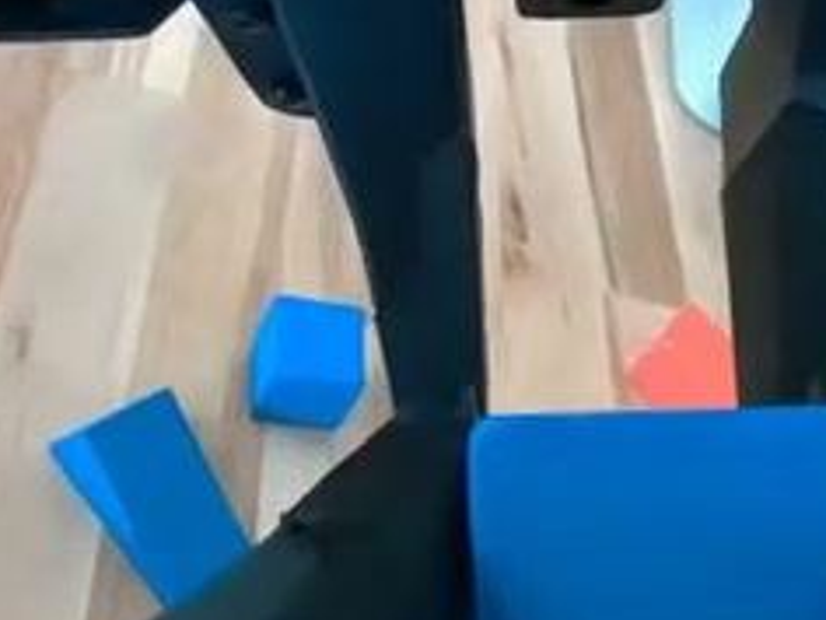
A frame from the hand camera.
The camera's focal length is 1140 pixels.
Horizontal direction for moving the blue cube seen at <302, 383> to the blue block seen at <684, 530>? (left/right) right
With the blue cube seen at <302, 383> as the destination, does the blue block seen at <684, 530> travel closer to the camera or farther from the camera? farther
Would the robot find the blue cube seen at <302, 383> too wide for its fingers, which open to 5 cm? No
